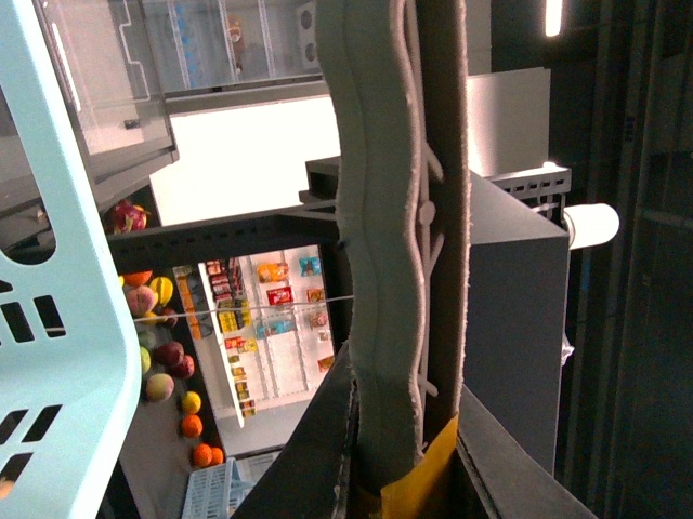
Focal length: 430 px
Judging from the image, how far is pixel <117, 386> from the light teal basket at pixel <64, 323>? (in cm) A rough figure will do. Roughly 4 centimeters.
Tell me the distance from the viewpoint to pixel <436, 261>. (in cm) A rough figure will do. It's about 7 centimeters away.
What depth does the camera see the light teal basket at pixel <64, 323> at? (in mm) About 226 millimeters from the camera.
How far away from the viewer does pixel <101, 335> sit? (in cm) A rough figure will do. 23 centimeters.
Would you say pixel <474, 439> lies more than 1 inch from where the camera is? Yes
